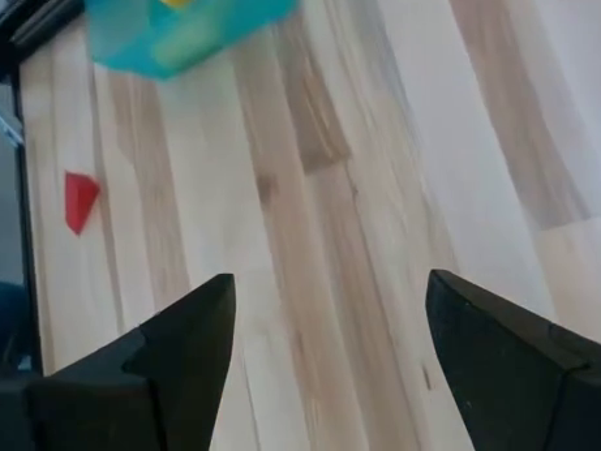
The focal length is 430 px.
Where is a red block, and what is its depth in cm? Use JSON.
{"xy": [81, 185], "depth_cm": 43.4}
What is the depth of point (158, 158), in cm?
40.5
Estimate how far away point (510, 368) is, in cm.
7.2
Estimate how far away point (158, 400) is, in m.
0.06
